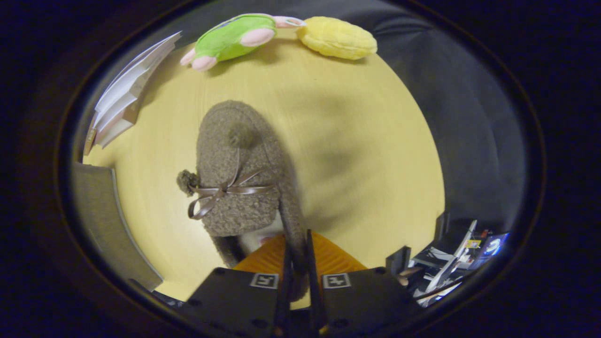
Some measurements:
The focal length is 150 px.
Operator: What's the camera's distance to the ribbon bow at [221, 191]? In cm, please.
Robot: The ribbon bow at [221, 191] is at a depth of 9.9 cm.
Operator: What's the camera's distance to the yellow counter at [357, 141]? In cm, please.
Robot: The yellow counter at [357, 141] is at a depth of 21.6 cm.
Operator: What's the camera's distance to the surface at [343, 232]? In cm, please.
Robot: The surface at [343, 232] is at a depth of 19.3 cm.
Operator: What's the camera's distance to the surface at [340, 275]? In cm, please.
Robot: The surface at [340, 275] is at a depth of 6.4 cm.
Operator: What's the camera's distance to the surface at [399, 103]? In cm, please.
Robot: The surface at [399, 103] is at a depth of 26.2 cm.
